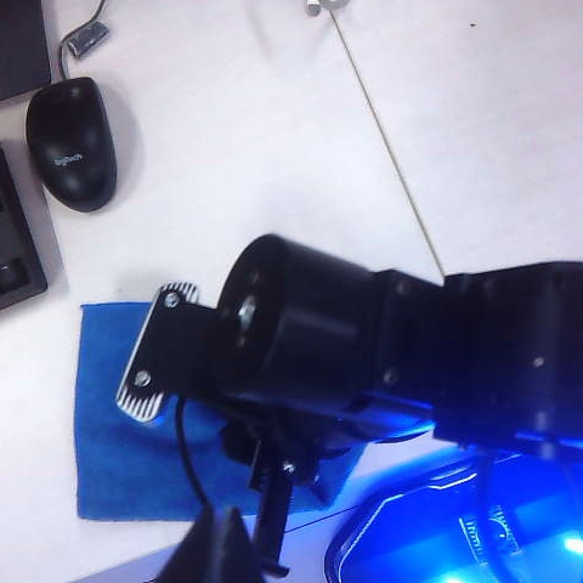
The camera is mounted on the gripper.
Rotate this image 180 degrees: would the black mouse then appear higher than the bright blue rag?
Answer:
no
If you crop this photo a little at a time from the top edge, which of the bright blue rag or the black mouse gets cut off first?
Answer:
the black mouse
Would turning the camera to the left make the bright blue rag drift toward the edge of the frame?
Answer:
no
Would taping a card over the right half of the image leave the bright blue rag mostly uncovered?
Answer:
yes
